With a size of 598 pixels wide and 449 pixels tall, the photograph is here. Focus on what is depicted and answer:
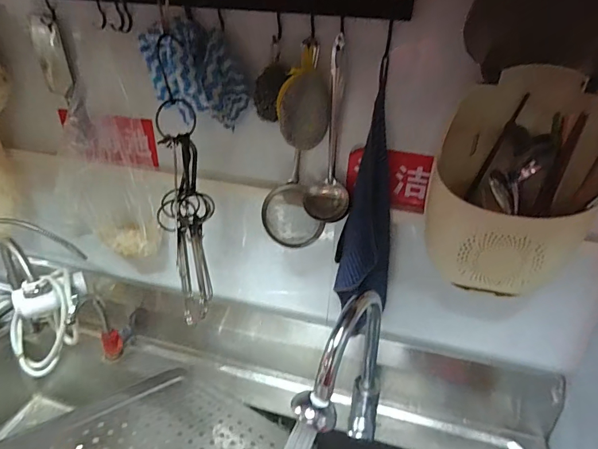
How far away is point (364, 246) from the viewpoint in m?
0.61

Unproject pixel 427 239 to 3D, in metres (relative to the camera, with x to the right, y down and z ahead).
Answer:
(0.176, 0.020, 0.544)

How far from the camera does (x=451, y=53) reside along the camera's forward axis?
0.48 m

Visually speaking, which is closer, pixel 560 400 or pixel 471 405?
pixel 560 400

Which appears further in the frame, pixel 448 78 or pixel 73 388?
pixel 73 388

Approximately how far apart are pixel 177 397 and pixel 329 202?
1.366 ft

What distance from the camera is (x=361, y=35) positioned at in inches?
20.58

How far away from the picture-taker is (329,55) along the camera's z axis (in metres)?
0.53

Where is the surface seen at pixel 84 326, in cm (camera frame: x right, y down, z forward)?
(-43.2, 20.5, 80.2)

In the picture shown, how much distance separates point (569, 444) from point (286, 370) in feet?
1.52

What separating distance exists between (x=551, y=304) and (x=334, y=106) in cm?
43.7

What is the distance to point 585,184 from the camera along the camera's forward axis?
1.423 ft

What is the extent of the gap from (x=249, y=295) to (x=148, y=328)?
0.770ft

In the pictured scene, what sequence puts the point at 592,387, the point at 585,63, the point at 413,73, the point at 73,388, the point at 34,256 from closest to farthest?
the point at 585,63
the point at 413,73
the point at 592,387
the point at 34,256
the point at 73,388

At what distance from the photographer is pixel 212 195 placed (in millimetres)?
695

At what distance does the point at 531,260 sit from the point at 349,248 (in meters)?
0.24

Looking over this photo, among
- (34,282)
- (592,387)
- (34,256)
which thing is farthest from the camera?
(34,256)

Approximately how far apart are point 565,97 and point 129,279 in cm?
80.6

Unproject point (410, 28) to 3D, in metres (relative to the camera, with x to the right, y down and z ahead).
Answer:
(0.139, -0.244, 0.495)

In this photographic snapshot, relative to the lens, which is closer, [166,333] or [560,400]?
[560,400]

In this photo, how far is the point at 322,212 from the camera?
580mm

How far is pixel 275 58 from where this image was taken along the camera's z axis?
0.54m

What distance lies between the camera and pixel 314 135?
561 mm
